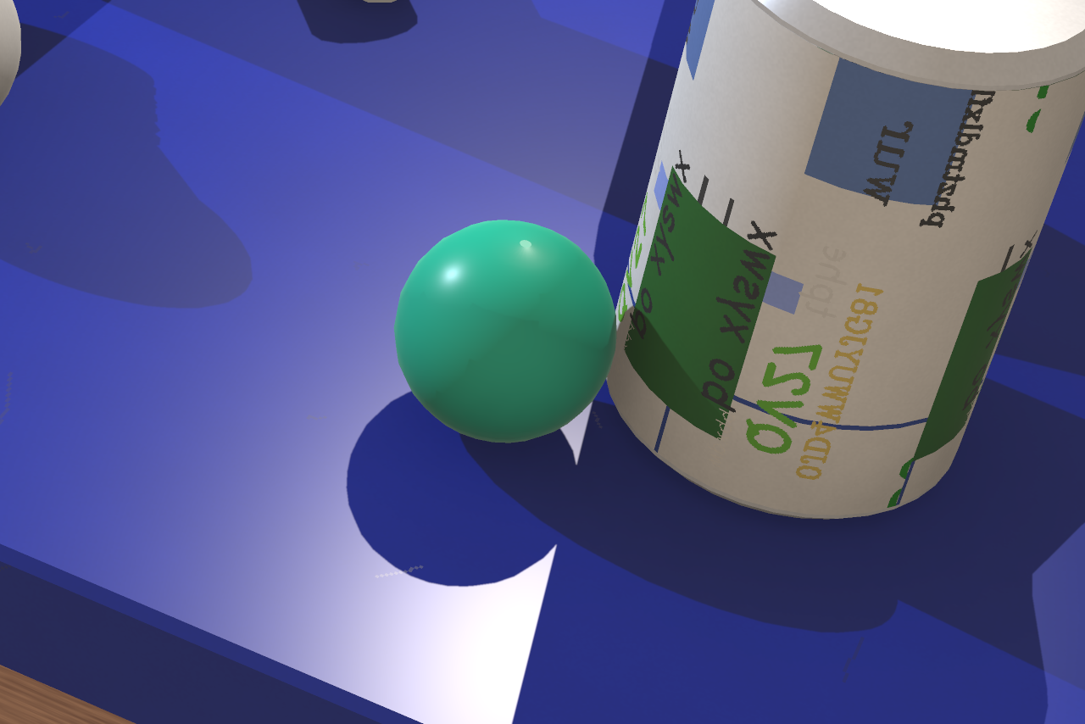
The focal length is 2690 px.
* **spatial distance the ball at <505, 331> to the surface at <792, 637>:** 0.078 meters.
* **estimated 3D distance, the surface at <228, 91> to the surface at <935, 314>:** 0.186 meters.
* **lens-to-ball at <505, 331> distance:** 0.496 meters.
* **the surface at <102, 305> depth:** 0.535 meters.
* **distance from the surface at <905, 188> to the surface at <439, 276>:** 0.091 meters.
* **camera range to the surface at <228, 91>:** 0.599 meters.
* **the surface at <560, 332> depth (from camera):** 0.499 meters.
